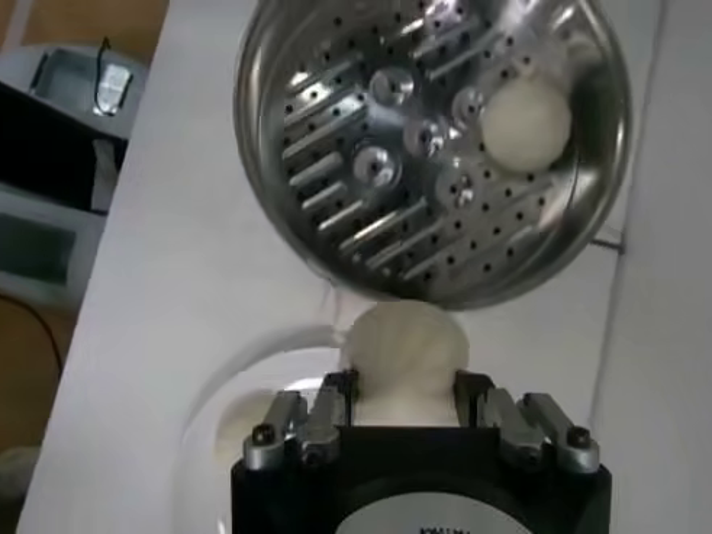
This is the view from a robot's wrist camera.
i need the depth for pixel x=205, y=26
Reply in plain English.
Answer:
Depth: 57.0 centimeters.
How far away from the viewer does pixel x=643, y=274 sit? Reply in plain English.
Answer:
Roughly 54.3 centimeters from the viewpoint.
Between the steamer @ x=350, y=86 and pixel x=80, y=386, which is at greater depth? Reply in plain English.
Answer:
Farther: pixel x=80, y=386
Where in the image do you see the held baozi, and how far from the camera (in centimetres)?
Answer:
x=403, y=356, 23.0 centimeters
